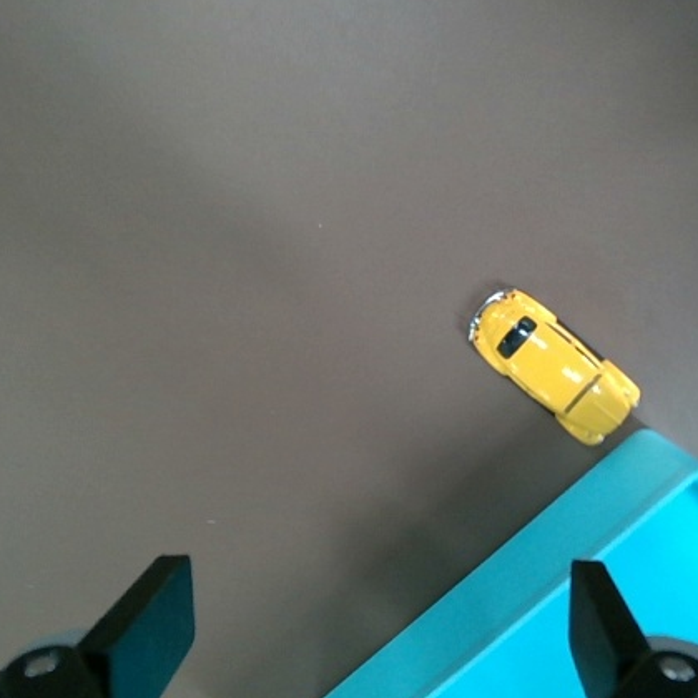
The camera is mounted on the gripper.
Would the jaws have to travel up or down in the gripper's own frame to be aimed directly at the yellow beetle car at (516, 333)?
up

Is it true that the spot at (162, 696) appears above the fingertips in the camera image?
no

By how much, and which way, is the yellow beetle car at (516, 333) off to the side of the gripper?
right: 2.4 inches

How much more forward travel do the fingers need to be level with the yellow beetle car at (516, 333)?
approx. 8.2 inches

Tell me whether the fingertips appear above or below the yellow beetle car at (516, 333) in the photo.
below

